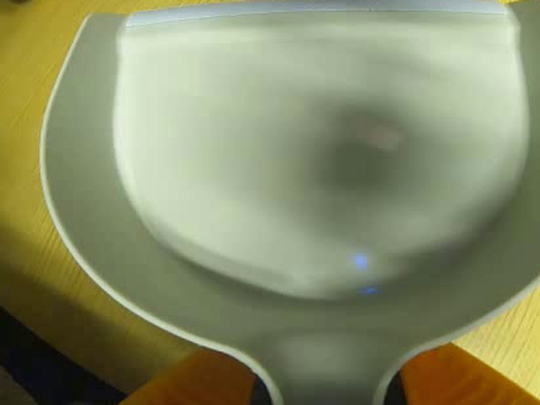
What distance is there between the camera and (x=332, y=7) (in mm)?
157

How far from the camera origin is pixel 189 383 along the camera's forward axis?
0.11 m

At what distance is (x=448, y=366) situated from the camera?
107mm

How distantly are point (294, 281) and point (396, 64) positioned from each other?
0.11m

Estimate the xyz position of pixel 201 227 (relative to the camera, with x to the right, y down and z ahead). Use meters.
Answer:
(-0.029, 0.012, 0.175)

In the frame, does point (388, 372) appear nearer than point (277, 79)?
Yes

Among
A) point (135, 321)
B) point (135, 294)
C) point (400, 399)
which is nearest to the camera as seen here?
point (400, 399)

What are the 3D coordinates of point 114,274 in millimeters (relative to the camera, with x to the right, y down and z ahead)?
(-53, 29, 135)

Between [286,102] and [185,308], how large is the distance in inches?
4.03

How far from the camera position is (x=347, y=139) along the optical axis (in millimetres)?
170

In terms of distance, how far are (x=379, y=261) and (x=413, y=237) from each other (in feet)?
0.06

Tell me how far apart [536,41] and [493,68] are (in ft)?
0.08

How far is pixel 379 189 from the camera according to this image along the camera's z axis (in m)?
0.17

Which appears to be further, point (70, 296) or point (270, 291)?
point (70, 296)

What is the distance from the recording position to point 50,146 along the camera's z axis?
5.77 inches

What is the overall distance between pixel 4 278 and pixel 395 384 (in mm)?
239

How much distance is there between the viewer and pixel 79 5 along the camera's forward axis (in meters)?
0.26

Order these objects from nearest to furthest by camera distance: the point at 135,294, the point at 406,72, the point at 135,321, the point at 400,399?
the point at 400,399 → the point at 135,294 → the point at 406,72 → the point at 135,321

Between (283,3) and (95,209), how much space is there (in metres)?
0.12

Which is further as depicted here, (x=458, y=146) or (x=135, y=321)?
(x=135, y=321)

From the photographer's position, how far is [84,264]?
12.8cm

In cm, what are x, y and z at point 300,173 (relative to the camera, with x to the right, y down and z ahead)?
(1.3, -1.3, 17.3)

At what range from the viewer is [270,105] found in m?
0.17
